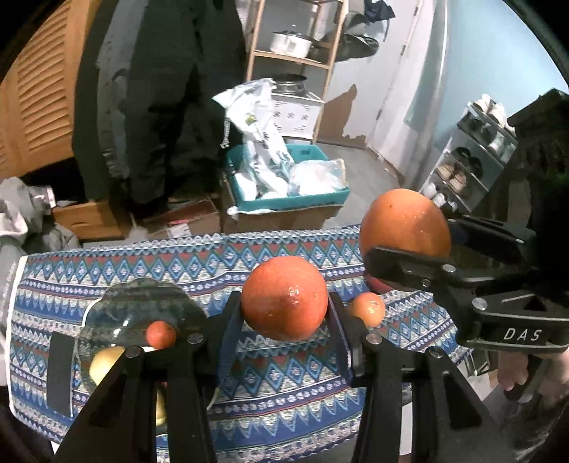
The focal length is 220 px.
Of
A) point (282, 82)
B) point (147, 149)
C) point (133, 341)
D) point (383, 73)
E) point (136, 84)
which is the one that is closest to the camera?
point (133, 341)

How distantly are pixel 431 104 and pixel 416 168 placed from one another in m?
0.517

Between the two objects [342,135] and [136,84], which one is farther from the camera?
[342,135]

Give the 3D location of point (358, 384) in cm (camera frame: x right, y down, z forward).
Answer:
(2.7, 5.2, 6.3)

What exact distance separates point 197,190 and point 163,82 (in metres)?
0.523

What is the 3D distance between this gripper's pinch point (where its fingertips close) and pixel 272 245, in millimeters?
293

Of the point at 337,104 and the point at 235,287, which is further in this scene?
the point at 337,104

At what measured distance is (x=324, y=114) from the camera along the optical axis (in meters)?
1.515

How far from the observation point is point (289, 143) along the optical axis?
78.5 centimetres

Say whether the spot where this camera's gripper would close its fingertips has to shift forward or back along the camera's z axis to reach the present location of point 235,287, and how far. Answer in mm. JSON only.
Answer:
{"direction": "forward", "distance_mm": 210}

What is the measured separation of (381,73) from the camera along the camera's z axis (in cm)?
125.1

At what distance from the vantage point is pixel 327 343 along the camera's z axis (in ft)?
1.102

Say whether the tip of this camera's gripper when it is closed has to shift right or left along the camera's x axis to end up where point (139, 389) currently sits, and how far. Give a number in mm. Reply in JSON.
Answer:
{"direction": "left", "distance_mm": 47}

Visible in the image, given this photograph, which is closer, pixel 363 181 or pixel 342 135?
pixel 363 181

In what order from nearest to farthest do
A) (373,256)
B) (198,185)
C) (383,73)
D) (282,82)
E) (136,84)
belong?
(373,256) → (136,84) → (282,82) → (198,185) → (383,73)

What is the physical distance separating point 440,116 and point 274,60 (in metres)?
1.184

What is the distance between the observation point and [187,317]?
0.291 metres

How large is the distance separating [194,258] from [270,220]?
0.922 feet

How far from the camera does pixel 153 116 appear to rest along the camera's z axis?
1.192 ft

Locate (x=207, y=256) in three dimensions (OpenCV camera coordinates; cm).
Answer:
(-13.9, 3.1, 38.6)

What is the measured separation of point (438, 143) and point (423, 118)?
11.41 inches

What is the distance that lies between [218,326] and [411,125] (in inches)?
76.63

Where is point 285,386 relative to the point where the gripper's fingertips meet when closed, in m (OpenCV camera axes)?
(0.003, 0.174, 0.131)

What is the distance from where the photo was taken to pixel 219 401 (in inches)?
9.47

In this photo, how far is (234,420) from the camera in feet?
0.732

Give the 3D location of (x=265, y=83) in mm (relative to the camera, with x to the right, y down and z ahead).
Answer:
(-50, -452, 514)

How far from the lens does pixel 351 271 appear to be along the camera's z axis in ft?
1.468
